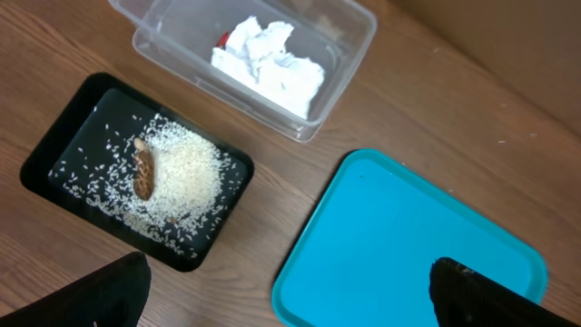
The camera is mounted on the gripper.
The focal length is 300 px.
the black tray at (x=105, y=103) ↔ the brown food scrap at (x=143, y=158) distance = 11 cm.
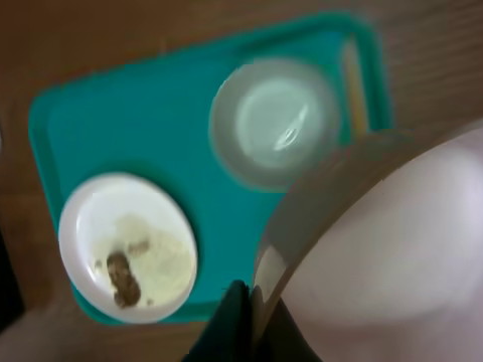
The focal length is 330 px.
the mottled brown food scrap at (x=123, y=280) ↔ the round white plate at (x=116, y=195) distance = 10 cm.
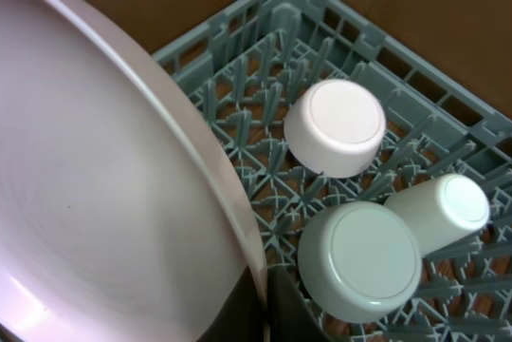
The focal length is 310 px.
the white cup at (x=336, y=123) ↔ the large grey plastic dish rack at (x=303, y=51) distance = 19 cm.
